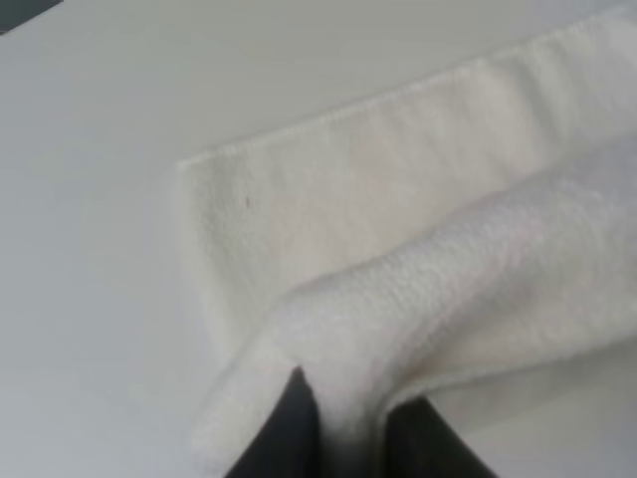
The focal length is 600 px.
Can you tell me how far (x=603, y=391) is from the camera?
263mm

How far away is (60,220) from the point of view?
30.2 centimetres

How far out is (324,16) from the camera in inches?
12.92

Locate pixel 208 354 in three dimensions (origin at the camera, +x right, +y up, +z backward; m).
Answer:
(-0.050, -0.054, -0.277)

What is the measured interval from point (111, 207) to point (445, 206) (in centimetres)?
16.3

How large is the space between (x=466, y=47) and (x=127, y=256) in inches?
7.88

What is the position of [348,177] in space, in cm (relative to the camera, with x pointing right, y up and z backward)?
(1.5, 2.8, -28.9)

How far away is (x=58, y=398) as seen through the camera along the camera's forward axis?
275 mm

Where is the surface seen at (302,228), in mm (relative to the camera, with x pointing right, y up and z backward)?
(-7, 4, -285)

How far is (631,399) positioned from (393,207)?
0.428 feet

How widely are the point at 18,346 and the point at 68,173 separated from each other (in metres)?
0.088

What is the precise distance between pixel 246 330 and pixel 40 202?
4.99 inches

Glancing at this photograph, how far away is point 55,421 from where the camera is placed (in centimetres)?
27.2

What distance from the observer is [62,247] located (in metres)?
0.298

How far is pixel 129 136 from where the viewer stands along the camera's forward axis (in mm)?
314

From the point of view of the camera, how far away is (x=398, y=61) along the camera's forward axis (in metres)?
0.314

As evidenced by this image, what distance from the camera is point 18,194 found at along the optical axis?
308mm

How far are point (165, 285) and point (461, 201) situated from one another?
144mm
